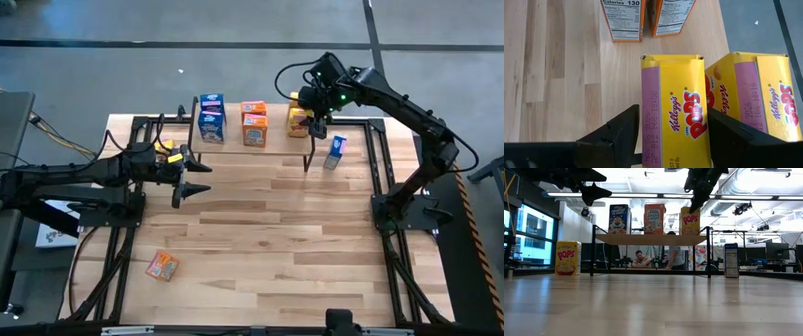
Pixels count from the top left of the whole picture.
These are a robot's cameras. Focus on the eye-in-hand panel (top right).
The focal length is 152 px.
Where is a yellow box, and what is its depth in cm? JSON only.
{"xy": [679, 112], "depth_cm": 8.5}
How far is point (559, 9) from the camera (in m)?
0.376
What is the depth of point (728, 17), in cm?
134.2
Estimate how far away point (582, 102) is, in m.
0.338
